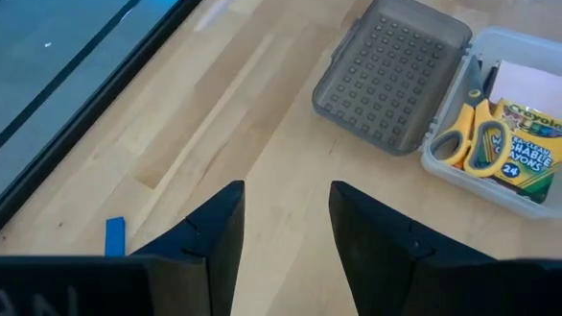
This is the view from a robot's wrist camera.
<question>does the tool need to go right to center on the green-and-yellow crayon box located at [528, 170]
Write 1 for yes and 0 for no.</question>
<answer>1</answer>
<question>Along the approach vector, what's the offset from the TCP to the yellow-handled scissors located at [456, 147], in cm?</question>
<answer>approx. 21.0 cm</answer>
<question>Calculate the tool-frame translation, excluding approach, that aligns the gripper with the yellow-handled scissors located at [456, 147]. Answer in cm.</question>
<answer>right by 20.0 cm; down by 5.7 cm</answer>
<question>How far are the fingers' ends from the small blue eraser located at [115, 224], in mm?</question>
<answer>approx. 312 mm</answer>
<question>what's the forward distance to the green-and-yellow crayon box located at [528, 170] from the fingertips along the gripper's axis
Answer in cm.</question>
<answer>approx. 18.0 cm</answer>
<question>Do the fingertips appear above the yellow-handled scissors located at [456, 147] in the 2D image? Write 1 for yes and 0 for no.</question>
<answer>0</answer>
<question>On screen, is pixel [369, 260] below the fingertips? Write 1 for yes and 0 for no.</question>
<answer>1</answer>
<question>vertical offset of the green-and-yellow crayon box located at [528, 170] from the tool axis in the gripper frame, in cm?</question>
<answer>down by 7.0 cm</answer>
